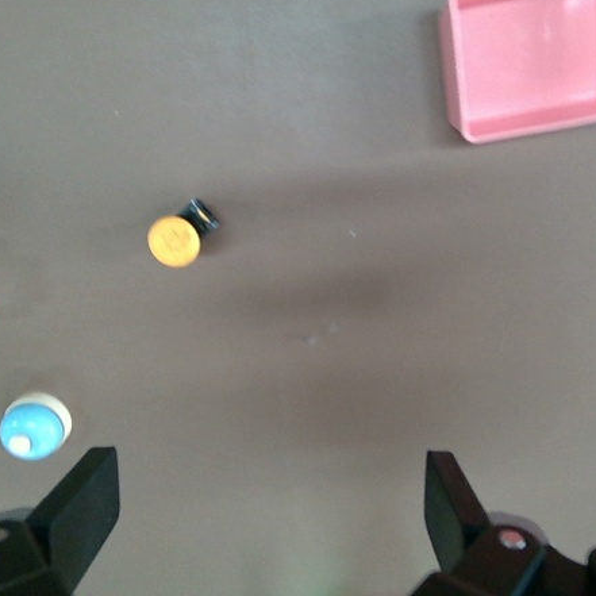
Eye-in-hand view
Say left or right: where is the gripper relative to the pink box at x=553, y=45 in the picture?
left
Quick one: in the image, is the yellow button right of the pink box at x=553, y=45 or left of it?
left
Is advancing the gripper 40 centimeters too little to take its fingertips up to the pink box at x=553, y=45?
No
